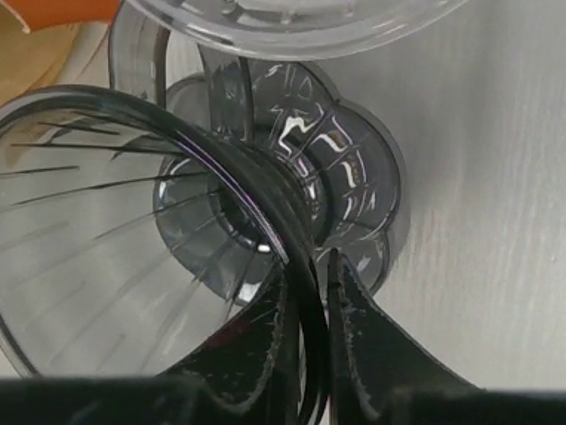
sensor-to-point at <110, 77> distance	21.0 cm
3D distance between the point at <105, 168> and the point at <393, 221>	9.0 cm
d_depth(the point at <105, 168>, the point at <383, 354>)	8.9 cm
